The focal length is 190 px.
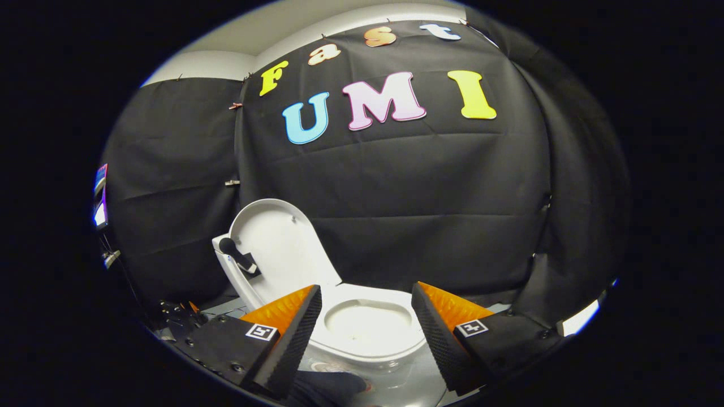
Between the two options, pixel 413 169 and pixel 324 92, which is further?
pixel 324 92

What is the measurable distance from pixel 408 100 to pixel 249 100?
1.345m

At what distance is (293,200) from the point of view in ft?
3.287

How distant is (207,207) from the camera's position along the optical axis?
90.8 centimetres

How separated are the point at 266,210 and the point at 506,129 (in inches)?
38.38

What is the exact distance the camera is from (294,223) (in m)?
0.614

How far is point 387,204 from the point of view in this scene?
78.8cm

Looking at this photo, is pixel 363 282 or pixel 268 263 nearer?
pixel 268 263

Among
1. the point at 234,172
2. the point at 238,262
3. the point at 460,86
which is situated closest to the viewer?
the point at 238,262

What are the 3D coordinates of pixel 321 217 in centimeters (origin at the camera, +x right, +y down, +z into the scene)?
(-23.2, 3.7, 93.7)

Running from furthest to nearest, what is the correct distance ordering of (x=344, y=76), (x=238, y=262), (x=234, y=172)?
1. (x=234, y=172)
2. (x=344, y=76)
3. (x=238, y=262)

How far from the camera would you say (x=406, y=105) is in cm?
67.8

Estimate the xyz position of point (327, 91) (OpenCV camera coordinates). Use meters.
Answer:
(-0.219, -0.762, 0.813)

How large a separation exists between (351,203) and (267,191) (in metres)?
0.635

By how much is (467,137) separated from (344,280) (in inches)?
39.50

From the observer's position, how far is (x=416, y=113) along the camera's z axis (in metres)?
0.671

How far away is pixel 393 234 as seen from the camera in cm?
80.0

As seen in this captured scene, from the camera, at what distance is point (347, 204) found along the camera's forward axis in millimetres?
863

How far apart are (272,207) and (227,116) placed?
125.2 centimetres

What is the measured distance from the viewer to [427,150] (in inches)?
26.90

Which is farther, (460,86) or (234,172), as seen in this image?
(234,172)

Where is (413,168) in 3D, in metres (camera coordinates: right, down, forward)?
(0.191, -0.200, 0.718)

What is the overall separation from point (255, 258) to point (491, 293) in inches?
39.17
